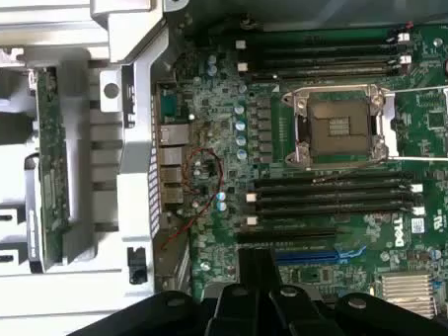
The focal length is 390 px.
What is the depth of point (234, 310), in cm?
9.7
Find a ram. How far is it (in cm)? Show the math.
Position in the image: (54, 158)
Edge pixels: (43, 69), (49, 267)
Size in pixels = √((49 − 43)² + (267 − 69)²) = 198 px
Actual size ≈ 15.8 cm
Depth = focal length × actual size / size in pixels = 390 × 15.8 / 198 = 31.1 cm
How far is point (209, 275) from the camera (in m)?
0.357
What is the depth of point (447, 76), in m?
0.363
